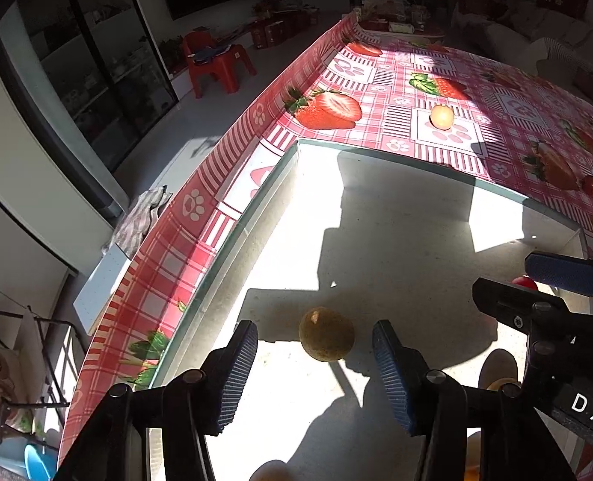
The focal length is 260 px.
Q: Is the surface at (275,153) at less than 100 mm from the camera?
A: No
Q: What's the camera depth reading for the surface at (505,124)? Report lengths in mm. Answer in a sentence.
A: The image puts the surface at (505,124) at a depth of 210 mm.
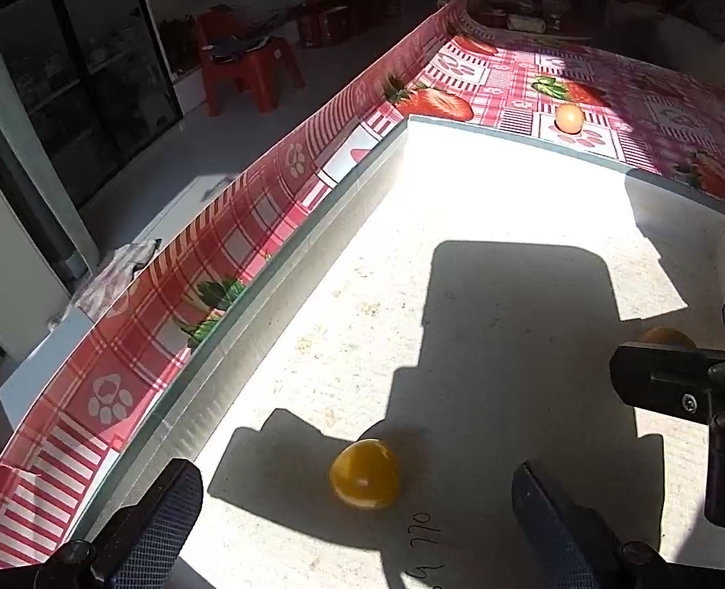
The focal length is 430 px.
Q: Is the surface at (42,301) at less than 1600 mm from the camera?
A: Yes
Q: What's the camera depth reading for the surface at (528,521)? Report lengths in mm. Answer in a sentence.
A: The image puts the surface at (528,521) at a depth of 89 mm.
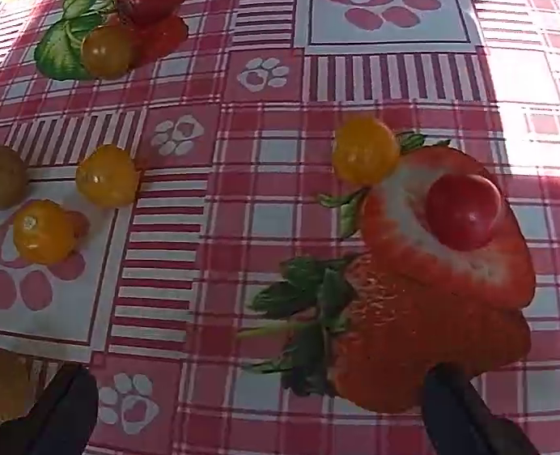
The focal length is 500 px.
Q: Is the surface at (510,261) at less than 100 mm from the camera?
A: No
Q: What's the camera depth reading for the surface at (222,25)? Report lengths in mm. Answer in a sentence.
A: The image puts the surface at (222,25) at a depth of 199 mm.
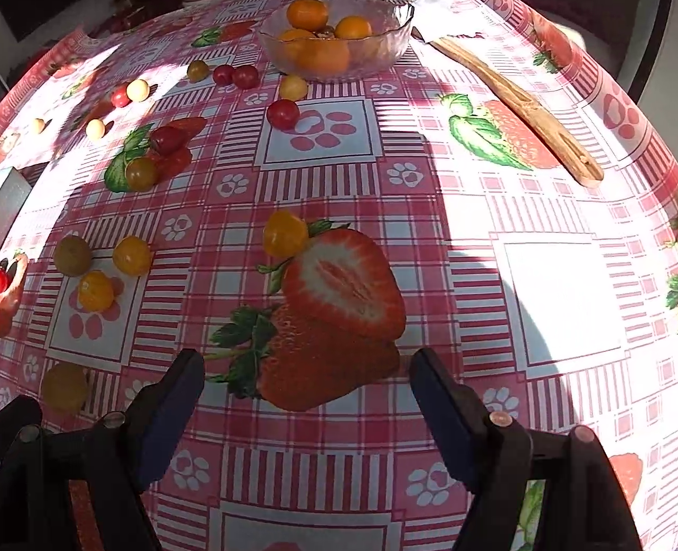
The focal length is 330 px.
Q: Is the surface at (326,99) at less than 500 mm from the camera?
A: Yes
Q: What's the camera depth reading for the surface at (382,113)? Report lengths in mm. Answer in a sentence.
A: The image puts the surface at (382,113) at a depth of 195 mm.
